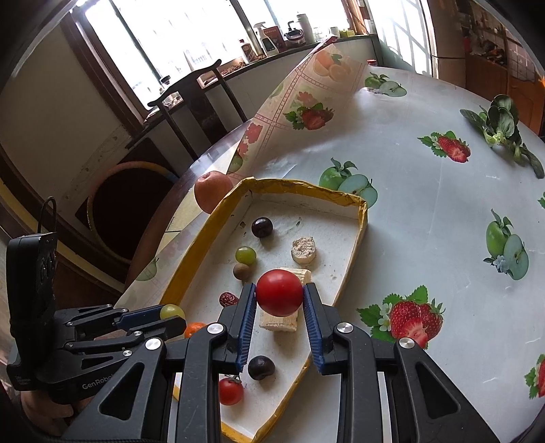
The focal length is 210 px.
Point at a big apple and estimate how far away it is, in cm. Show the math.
Location: (212, 191)
Opposite edges: (197, 204), (223, 173)
Span in the image = sqrt((223 - 197)^2 + (204 - 173)^2) = 40 px
Actual span ≈ 6.7 cm
Distance from the camera = focal length * actual span / span in the image = 210 * 6.7 / 40 = 35.2 cm
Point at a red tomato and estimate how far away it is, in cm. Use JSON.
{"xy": [279, 292], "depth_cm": 11.2}
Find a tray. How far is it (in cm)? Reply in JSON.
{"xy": [323, 220], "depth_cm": 26.9}
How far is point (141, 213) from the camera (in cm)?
120.6
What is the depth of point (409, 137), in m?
0.253
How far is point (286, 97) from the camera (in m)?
0.343
